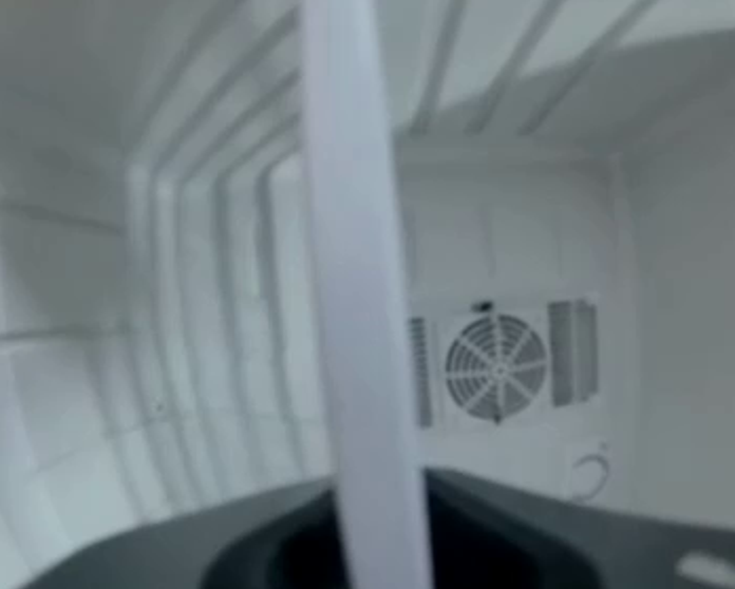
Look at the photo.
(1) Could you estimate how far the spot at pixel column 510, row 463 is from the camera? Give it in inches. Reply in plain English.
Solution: Looks like 8.9 inches.
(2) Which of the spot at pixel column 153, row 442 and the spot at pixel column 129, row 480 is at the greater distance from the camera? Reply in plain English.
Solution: It would be the spot at pixel column 153, row 442.
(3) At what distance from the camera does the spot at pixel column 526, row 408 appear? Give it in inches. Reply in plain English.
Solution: Its depth is about 8.9 inches.
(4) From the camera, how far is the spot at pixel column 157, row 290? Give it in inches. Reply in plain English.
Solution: 8.2 inches.
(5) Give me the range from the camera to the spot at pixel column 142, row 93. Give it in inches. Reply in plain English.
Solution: The camera is 5.0 inches from the spot at pixel column 142, row 93.
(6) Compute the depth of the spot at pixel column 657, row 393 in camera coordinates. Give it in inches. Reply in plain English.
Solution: I'd say 7.6 inches.
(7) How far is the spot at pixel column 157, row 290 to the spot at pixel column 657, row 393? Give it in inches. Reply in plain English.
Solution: I get 15.5 inches.
